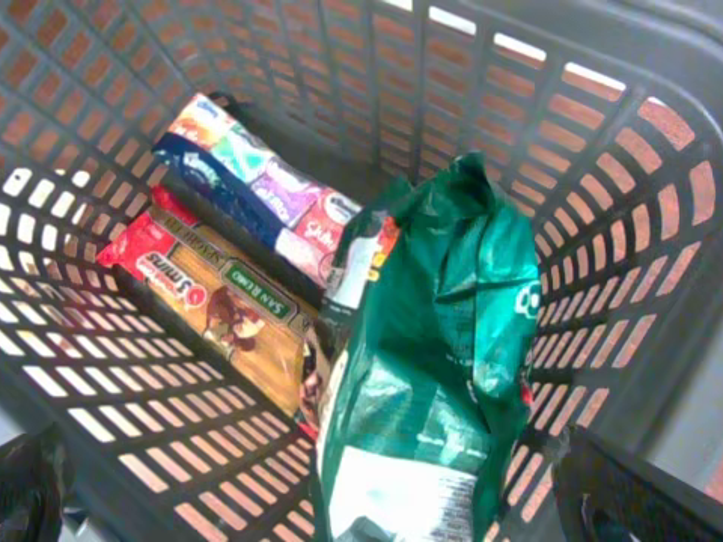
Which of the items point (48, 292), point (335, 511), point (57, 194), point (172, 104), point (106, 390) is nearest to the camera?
point (335, 511)

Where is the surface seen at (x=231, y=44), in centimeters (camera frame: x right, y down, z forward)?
(-10.5, -18.3, 38.3)

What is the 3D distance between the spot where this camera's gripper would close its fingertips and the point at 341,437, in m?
0.11

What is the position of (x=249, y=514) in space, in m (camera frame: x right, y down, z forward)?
(-0.055, 0.118, 0.232)

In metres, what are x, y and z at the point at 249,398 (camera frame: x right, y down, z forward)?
(-0.089, 0.101, 0.380)

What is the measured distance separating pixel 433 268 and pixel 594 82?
117 millimetres

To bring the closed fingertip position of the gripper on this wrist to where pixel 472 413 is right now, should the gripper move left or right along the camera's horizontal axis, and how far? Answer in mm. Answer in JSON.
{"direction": "right", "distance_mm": 54}

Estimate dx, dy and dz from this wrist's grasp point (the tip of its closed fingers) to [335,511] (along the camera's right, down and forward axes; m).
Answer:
(-0.001, 0.060, 0.098)

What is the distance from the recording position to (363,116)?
0.38 m

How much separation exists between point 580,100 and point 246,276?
282 millimetres

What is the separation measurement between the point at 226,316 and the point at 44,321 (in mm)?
148

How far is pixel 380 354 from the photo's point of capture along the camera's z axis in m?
0.20

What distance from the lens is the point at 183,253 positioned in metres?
0.43

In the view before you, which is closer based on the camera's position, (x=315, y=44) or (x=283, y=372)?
(x=315, y=44)

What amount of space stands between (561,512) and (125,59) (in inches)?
15.61

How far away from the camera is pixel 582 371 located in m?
0.24

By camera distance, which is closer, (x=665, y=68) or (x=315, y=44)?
(x=665, y=68)

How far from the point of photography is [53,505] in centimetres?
8.4

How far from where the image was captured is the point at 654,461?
16.2cm

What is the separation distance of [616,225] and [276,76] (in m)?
0.27

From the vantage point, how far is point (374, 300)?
21.8 centimetres

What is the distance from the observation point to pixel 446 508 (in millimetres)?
195

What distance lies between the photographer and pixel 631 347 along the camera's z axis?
20.5cm

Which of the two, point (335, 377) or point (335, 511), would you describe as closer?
point (335, 511)

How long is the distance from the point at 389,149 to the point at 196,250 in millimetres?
190

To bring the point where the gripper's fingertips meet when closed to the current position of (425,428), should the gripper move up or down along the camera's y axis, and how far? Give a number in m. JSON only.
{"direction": "down", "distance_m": 0.028}

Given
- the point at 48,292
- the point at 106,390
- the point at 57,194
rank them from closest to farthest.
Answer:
the point at 106,390 → the point at 48,292 → the point at 57,194
